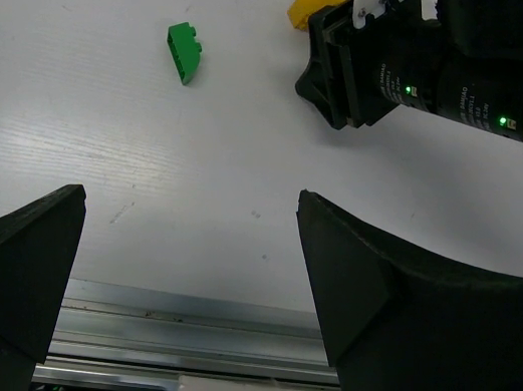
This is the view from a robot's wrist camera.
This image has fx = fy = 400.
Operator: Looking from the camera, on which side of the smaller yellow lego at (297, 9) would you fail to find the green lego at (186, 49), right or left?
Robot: right
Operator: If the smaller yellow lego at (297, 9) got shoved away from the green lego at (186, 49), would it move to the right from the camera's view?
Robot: yes
